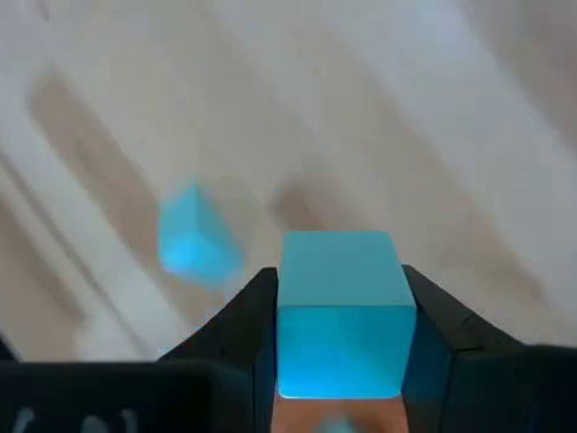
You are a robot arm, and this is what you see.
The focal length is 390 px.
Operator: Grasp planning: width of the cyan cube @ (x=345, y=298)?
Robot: Approximately 0.028 m.
